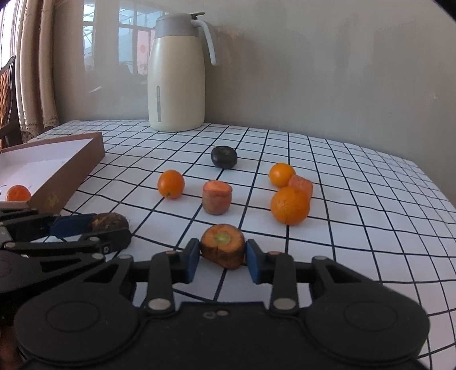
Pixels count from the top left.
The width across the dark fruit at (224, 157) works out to 0.037 m.
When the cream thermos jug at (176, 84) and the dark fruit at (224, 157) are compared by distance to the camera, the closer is the dark fruit.
